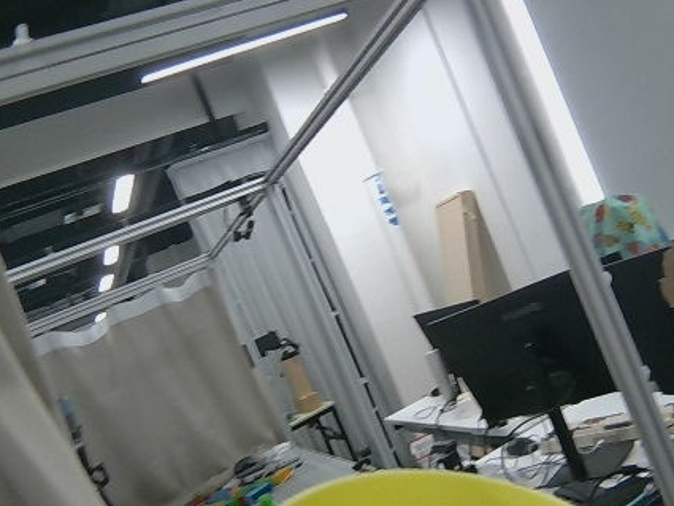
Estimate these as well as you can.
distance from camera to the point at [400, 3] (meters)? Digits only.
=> 0.980
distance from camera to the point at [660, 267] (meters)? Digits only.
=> 1.291
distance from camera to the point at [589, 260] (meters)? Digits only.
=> 0.887
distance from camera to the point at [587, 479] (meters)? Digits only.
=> 1.397
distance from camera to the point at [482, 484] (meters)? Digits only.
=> 0.216
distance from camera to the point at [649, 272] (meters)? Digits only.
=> 1.321
